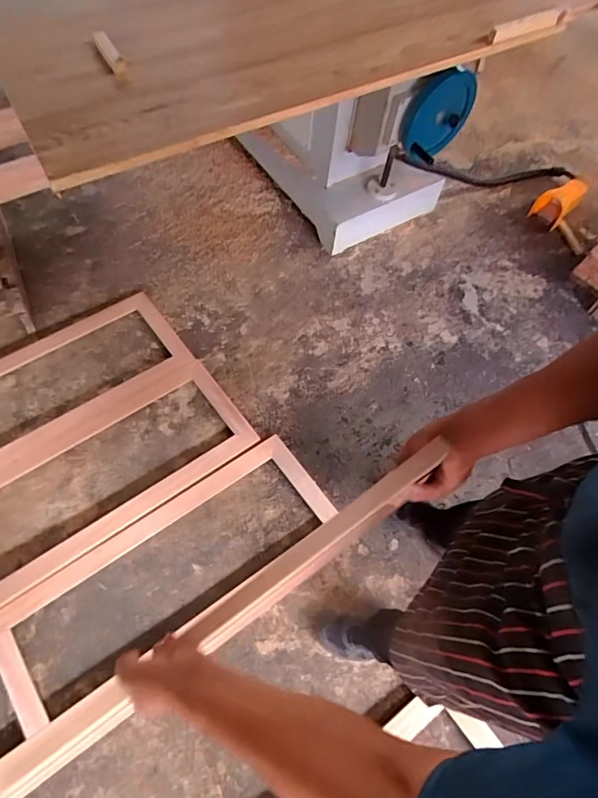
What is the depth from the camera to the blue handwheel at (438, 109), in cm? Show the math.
Edge pixels: (460, 67), (415, 157)
Physical span across the line of sight ≈ 35.2 cm
Apparent span = sqrt((460 - 415)^2 + (157 - 67)^2) = 101 px
Focal length ≈ 450 px
Distance from the camera = focal length * physical span / apparent span = 450 * 35.2 / 101 = 156.8 cm
